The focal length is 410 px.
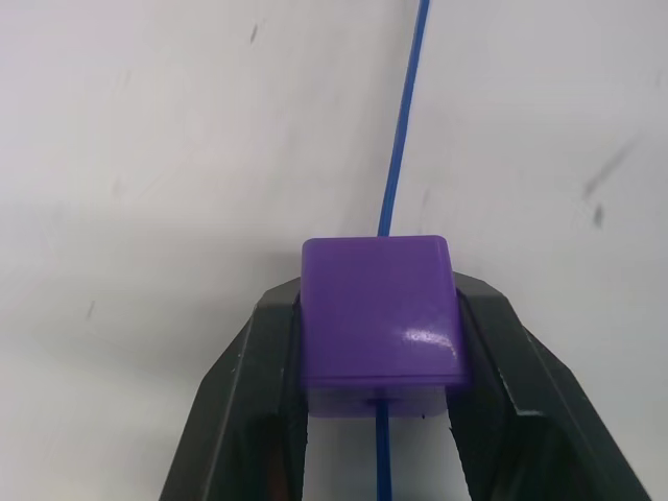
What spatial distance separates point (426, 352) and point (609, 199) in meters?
0.080

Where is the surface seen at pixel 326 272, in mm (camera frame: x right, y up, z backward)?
(-2, -5, -80)

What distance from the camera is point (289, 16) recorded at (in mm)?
139

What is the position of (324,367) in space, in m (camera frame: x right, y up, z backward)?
(-0.002, -0.021, -0.072)

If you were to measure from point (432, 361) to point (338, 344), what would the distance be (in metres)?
0.017

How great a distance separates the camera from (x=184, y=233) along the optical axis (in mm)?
116

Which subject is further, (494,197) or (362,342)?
(494,197)

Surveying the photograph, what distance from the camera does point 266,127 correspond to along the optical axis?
0.412 ft

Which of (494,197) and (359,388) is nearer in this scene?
(359,388)

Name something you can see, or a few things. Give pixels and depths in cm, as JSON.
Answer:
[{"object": "purple block", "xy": [380, 318], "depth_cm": 7.5}]

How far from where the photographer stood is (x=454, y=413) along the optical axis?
0.080 meters

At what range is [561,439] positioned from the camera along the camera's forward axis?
0.057 metres

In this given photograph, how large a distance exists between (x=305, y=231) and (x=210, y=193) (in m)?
0.031

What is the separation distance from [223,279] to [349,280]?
46 millimetres

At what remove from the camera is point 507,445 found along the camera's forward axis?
6.0cm

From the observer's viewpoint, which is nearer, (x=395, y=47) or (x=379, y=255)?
(x=379, y=255)

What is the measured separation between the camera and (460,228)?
0.112 meters

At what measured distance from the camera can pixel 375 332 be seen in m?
0.075
